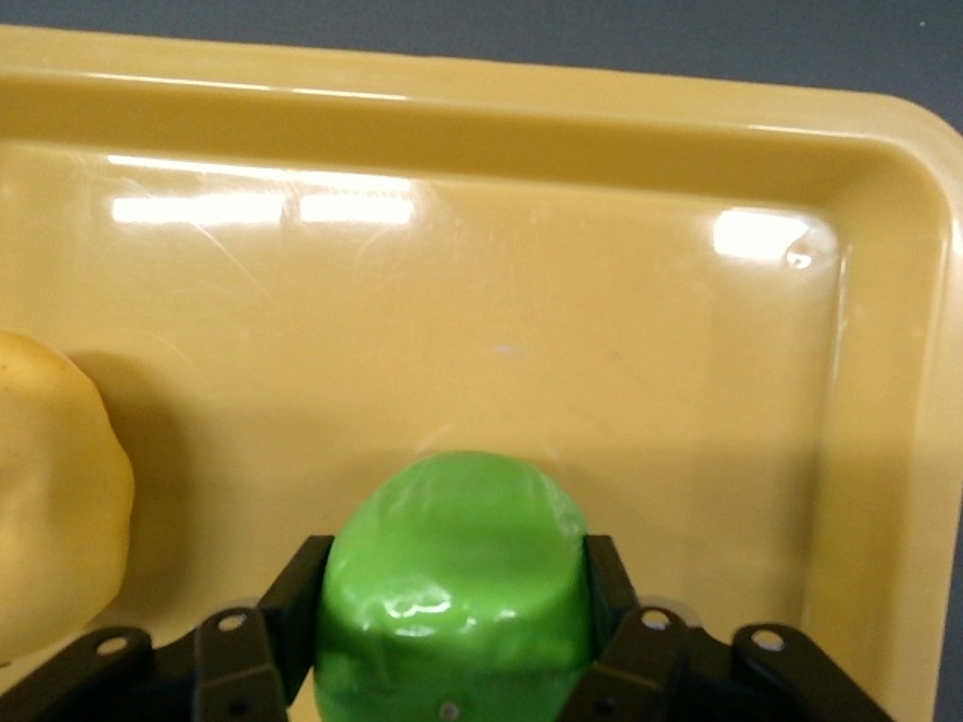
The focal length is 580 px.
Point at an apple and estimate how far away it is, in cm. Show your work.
Location: (452, 587)
Edges: (322, 586), (589, 586)
Size in pixels = 589 - 322 = 267 px
Real size ≈ 5.9 cm
Depth = focal length × real size / size in pixels = 580 × 5.9 / 267 = 12.8 cm
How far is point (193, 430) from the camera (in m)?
0.189
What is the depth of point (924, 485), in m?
0.157
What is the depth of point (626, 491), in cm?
18.7
